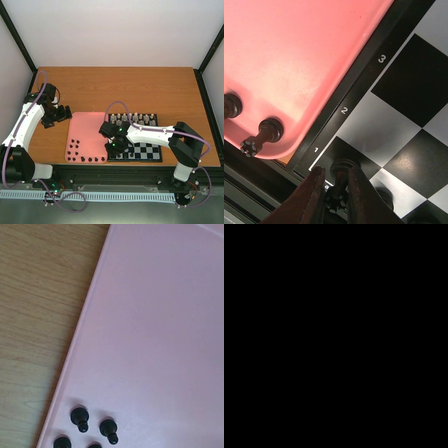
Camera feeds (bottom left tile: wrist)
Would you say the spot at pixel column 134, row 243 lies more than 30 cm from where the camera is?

No.

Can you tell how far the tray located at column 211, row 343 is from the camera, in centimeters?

Approx. 25.3 cm.

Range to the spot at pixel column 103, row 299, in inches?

Approx. 8.6 in.

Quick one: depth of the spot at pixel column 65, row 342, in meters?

Approx. 0.221 m.

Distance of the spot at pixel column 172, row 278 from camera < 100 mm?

No.

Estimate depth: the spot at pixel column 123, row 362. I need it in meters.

Approx. 0.235 m.

